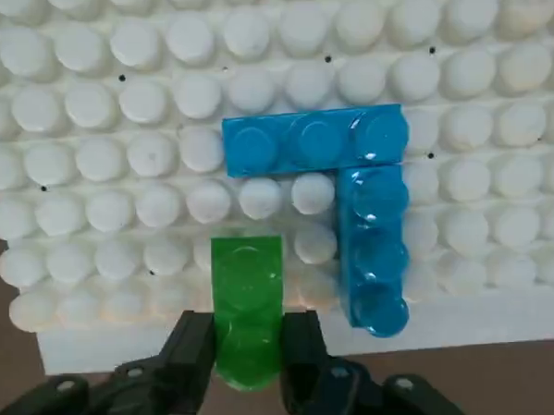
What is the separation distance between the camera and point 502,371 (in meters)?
0.273

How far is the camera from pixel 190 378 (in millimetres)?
103

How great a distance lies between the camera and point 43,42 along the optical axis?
0.201m

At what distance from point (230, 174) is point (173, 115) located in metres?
0.061

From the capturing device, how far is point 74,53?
200 mm

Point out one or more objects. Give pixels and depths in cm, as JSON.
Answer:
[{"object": "green block", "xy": [245, 309], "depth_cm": 13.0}]

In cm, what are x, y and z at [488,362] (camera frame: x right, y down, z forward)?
(16.2, 11.9, 27.1)

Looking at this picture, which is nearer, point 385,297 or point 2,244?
point 385,297

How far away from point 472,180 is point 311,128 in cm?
11.3

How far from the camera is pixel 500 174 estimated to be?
0.218 metres

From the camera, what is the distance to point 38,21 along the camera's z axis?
0.203m

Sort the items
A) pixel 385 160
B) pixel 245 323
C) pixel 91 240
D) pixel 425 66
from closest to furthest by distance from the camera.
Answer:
1. pixel 245 323
2. pixel 385 160
3. pixel 425 66
4. pixel 91 240

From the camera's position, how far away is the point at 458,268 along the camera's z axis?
0.751 feet

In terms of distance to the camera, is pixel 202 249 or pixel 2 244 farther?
pixel 2 244

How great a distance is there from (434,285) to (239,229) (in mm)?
131

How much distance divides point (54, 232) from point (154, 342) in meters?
0.104

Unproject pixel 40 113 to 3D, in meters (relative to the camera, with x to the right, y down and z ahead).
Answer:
(-0.138, -0.055, 0.206)

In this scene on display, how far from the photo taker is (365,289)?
0.199 meters
